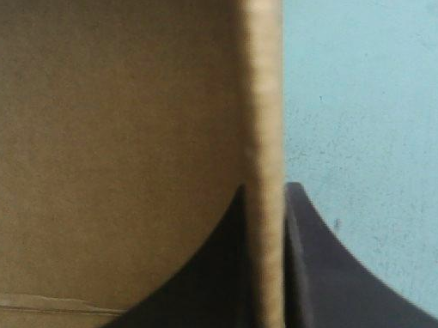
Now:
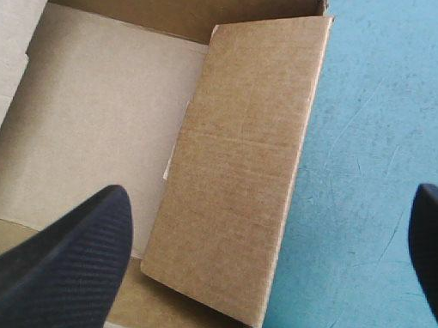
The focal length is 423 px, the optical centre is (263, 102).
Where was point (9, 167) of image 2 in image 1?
out of view
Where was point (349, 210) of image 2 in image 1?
hidden
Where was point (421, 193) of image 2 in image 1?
on the gripper
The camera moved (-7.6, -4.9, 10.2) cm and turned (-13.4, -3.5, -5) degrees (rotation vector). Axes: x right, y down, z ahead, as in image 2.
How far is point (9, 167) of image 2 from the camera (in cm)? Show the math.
Match in image 1: out of view, so can't triangulate
Depth ~ 32.7 cm
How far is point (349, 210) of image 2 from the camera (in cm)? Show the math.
Match in image 1: hidden, so can't triangulate
Depth ~ 33.4 cm
